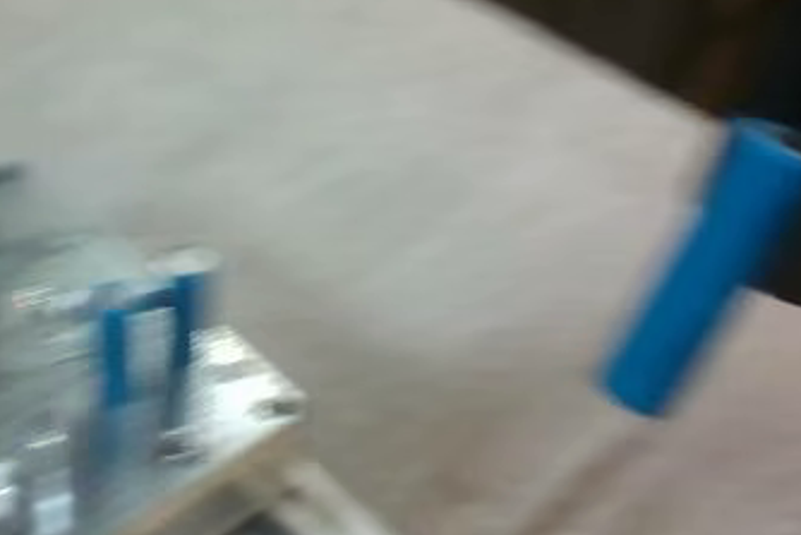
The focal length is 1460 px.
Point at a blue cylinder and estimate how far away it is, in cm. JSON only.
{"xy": [771, 164], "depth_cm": 27.0}
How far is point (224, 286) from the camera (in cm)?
64.3
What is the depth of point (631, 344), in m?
0.302
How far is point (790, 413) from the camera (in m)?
0.599
